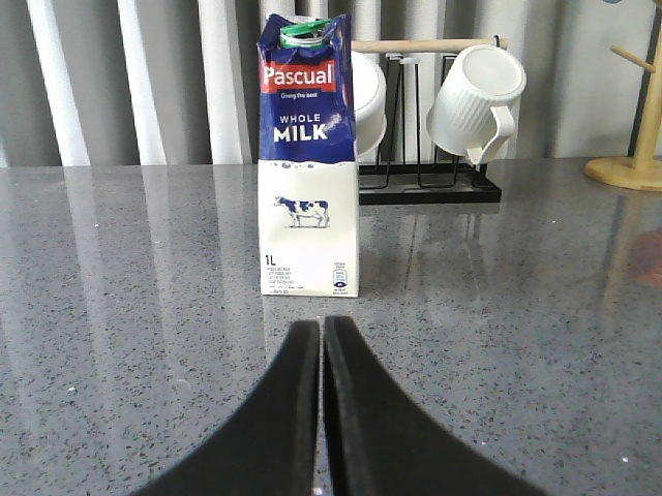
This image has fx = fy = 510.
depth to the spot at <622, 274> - 421 millimetres
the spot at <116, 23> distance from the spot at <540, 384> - 723 millimetres
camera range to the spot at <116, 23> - 734 millimetres
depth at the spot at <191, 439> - 263 millimetres
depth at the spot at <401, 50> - 588 millimetres
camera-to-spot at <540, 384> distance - 297 millimetres
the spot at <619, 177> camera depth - 645 millimetres
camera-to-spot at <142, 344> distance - 342 millimetres
